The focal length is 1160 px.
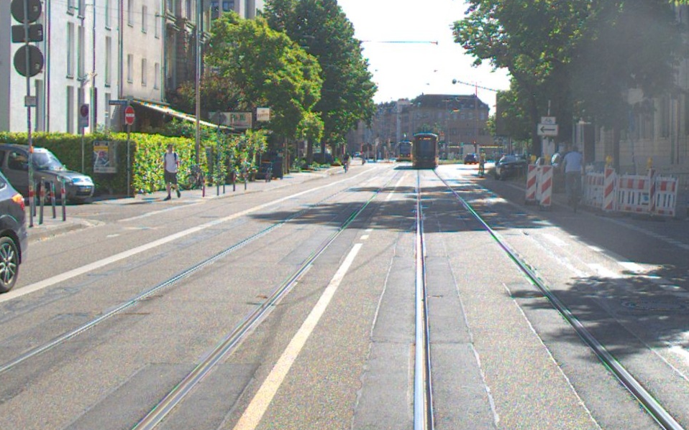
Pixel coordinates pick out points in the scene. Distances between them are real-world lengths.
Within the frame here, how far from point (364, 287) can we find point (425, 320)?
2.50 metres

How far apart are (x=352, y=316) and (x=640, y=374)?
363cm

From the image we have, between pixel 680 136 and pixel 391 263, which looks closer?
pixel 391 263

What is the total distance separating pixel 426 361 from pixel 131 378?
2107 millimetres

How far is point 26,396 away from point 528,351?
3760 mm

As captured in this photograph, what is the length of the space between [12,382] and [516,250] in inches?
452

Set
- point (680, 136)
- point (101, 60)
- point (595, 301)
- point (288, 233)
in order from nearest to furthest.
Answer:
point (595, 301)
point (288, 233)
point (680, 136)
point (101, 60)

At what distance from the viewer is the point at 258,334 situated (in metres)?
10.1

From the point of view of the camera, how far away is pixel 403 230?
2308 cm

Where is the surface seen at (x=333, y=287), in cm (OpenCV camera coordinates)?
(-12, 79, 1346)

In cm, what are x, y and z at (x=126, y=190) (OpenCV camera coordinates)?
(-728, -80, 3999)

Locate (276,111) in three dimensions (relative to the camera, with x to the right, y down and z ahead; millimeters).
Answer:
(-4361, -6410, 75716)

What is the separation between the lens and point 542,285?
13.7 metres

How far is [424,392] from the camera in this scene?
310 inches

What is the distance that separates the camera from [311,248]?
743 inches

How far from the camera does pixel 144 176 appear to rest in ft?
134

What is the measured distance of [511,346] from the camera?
30.5 feet

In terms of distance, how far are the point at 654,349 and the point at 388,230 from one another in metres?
14.1

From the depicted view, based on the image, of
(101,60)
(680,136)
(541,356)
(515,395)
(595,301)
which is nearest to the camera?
(515,395)

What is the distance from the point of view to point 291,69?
76.4 m

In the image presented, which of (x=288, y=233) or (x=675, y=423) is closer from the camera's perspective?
(x=675, y=423)

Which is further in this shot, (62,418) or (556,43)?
(556,43)

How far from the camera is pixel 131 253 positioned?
18.6 m
